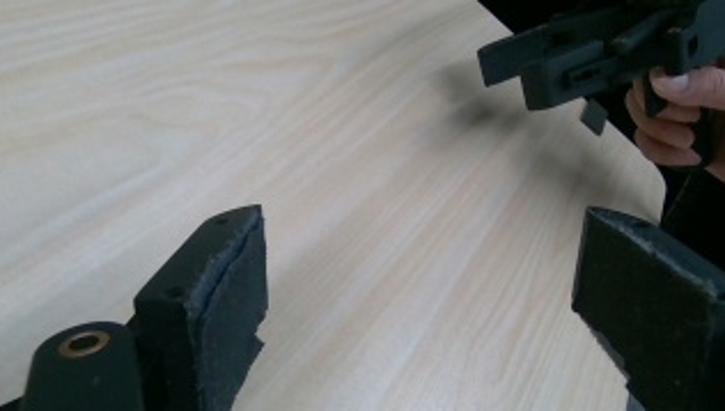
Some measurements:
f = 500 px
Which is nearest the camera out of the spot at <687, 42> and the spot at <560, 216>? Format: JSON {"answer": "spot at <687, 42>"}
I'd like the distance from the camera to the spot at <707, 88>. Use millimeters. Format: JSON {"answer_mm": 236}
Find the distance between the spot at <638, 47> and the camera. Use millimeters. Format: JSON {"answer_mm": 226}
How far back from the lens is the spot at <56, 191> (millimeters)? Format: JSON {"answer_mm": 169}
